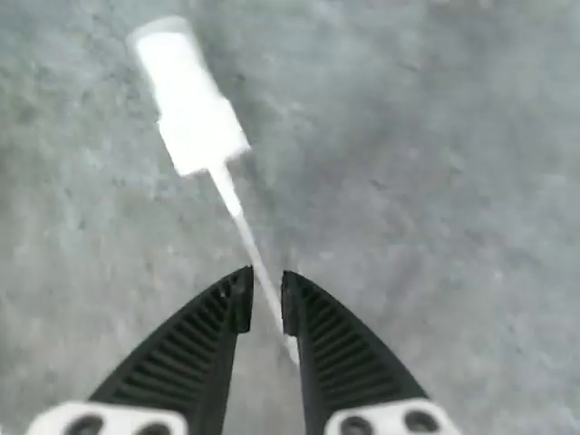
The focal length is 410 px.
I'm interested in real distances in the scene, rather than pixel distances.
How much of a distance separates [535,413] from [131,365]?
0.570 ft

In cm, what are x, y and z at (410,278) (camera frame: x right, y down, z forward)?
(4.3, 2.3, 15.7)

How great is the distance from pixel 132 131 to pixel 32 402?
4.47 inches

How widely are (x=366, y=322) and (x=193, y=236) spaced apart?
74 millimetres

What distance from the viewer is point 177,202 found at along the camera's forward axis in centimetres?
14.3

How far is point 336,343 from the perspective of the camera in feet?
0.329

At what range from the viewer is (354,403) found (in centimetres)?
8.2

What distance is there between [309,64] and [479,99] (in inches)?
2.39

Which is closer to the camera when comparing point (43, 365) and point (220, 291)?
point (220, 291)

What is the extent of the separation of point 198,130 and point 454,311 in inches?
4.69

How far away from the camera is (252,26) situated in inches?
5.19

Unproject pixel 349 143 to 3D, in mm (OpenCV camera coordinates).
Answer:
(18, -26, 143)

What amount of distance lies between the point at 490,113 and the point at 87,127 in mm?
137

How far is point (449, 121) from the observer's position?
0.144 metres

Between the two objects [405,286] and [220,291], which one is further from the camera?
[405,286]

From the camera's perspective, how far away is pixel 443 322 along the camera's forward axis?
16.3 cm

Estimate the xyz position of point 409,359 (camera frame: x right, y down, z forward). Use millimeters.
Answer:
(45, 57, 166)

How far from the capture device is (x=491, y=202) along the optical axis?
6.00 inches

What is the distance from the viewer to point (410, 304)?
0.160m

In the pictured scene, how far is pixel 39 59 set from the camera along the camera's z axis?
12.9cm
